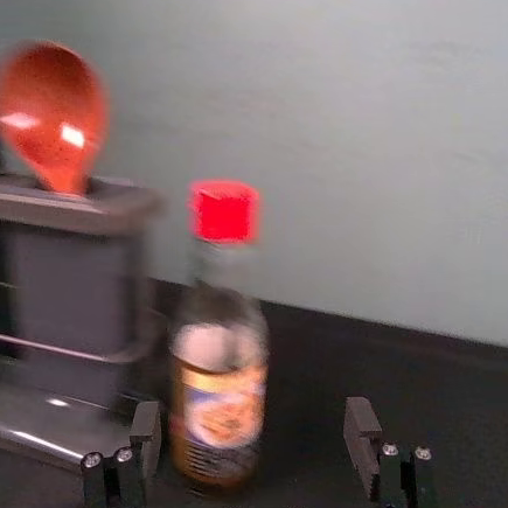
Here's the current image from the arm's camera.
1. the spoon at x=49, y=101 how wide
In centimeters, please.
7.0 centimeters
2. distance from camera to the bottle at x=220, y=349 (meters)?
0.226 meters
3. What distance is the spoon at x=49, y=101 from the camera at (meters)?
0.257 meters
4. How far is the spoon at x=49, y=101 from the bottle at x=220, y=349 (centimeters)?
16.6 centimeters
